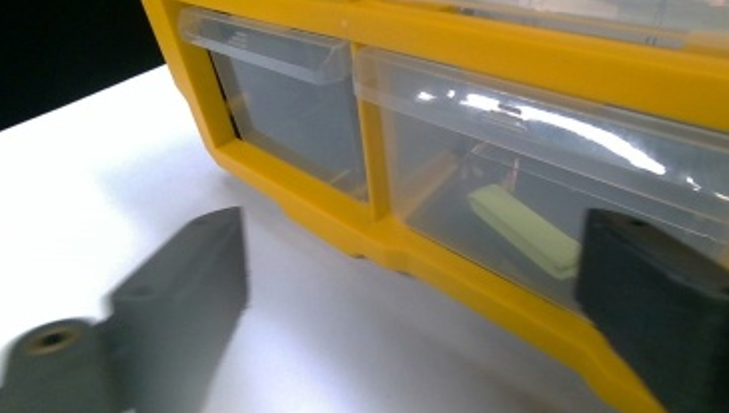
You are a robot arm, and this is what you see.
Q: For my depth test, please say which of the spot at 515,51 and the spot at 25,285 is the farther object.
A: The spot at 25,285.
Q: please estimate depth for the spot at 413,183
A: Approximately 6.8 inches.
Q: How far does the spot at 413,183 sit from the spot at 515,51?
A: Approximately 3.0 inches.
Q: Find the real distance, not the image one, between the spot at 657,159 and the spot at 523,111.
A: Approximately 1.3 inches.
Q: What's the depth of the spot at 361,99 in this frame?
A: Approximately 5.8 inches.
